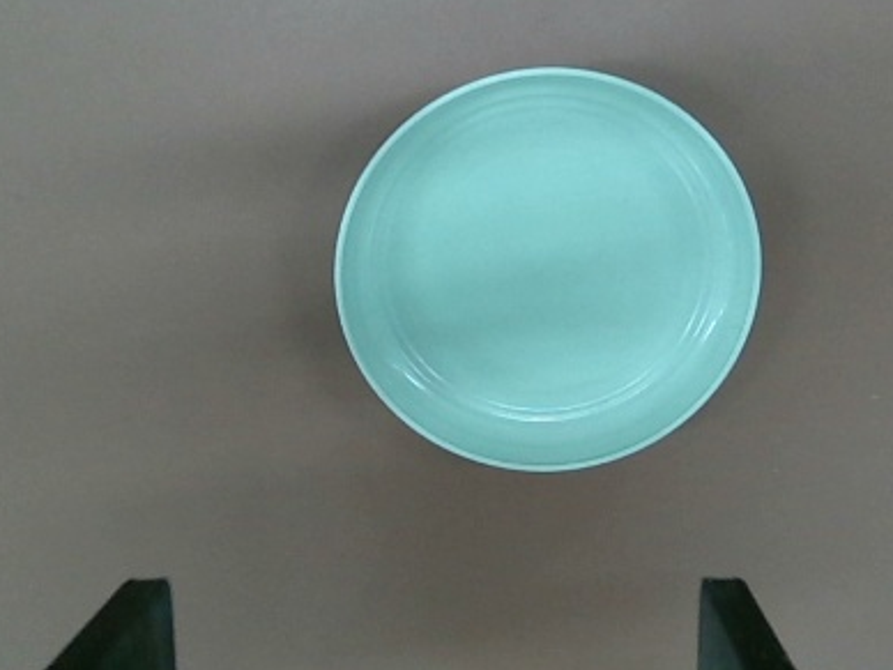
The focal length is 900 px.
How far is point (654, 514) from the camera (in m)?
0.482
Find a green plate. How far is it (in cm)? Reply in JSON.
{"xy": [546, 256], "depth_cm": 43.2}
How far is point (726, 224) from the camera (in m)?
0.415
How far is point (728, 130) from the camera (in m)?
0.421
